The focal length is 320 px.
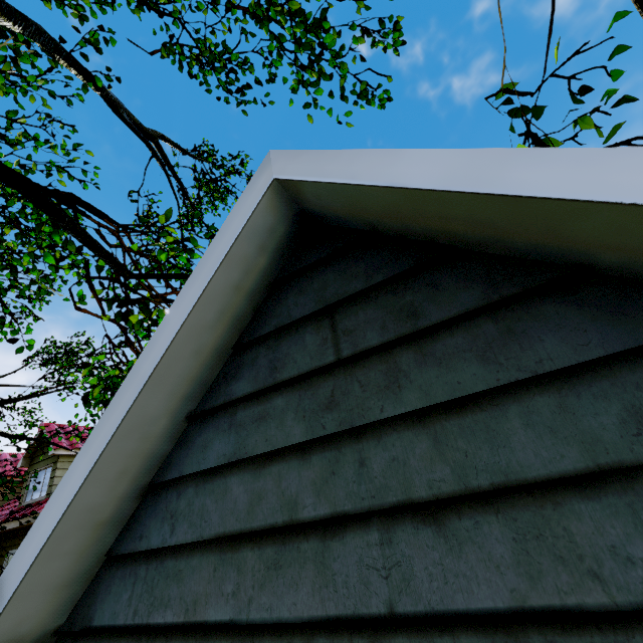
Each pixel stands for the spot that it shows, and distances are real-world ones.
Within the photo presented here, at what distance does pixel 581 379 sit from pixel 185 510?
1484 mm

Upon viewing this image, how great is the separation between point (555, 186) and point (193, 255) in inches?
158

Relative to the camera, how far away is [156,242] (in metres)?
4.18

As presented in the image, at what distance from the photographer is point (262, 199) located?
1357mm

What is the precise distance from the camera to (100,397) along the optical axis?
14.3 ft

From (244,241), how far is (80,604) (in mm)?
1772

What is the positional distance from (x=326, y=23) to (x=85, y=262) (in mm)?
4975

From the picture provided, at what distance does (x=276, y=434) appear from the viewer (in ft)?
4.07

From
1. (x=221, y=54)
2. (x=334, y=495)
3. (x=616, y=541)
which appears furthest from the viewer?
(x=221, y=54)

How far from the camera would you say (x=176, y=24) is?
18.5ft

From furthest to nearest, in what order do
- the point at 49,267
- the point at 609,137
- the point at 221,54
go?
the point at 221,54 → the point at 49,267 → the point at 609,137

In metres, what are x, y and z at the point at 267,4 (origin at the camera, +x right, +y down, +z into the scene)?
(-0.71, -4.16, 4.22)

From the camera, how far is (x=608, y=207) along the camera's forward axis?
2.30 ft

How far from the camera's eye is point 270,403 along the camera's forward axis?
1.32 meters

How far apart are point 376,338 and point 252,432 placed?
0.63 m

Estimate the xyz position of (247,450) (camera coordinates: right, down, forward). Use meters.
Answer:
(-0.29, 0.51, 1.28)

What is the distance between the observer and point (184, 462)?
143 cm

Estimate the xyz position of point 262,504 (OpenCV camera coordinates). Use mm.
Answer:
(-213, 665, 1166)

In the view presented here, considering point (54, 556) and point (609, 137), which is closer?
point (54, 556)

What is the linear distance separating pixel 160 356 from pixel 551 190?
1388 mm

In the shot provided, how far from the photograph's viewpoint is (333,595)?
3.10 feet

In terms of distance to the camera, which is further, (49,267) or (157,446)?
(49,267)

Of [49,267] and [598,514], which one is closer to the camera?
[598,514]
